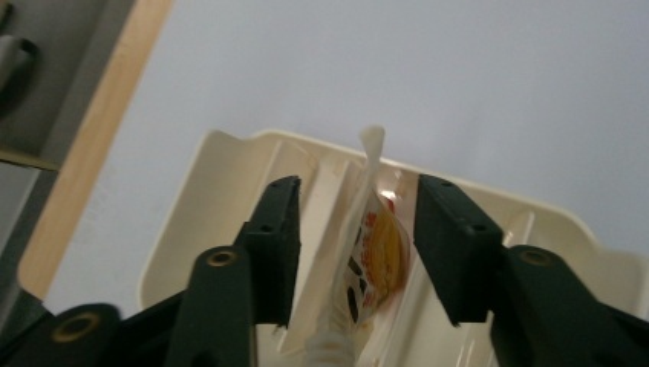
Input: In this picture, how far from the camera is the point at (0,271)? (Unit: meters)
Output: 1.128 m.
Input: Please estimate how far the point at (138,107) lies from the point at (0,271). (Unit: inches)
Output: They're about 49.3 in apart.
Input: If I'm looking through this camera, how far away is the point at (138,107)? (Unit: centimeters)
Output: 35.3 cm from the camera.
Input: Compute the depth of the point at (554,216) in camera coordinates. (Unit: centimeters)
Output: I'd say 18.6 cm.
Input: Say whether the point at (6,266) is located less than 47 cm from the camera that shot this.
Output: No.
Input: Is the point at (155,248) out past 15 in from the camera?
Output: No.
